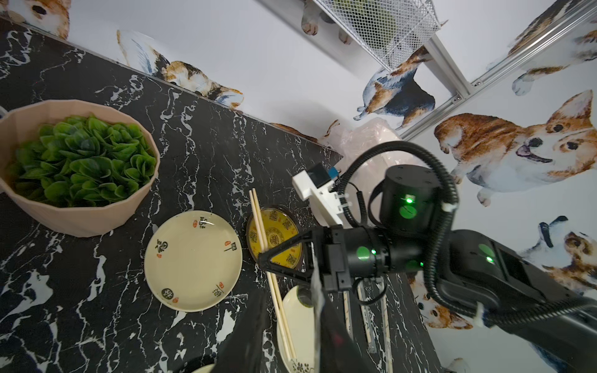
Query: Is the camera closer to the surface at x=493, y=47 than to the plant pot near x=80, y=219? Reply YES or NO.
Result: NO
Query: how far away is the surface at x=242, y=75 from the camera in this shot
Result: ~557 millimetres
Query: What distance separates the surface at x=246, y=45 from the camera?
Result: ~501 millimetres
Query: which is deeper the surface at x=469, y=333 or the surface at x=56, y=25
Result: the surface at x=469, y=333
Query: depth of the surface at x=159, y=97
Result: ~456 millimetres
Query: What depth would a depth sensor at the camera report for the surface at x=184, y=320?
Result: ~302 millimetres
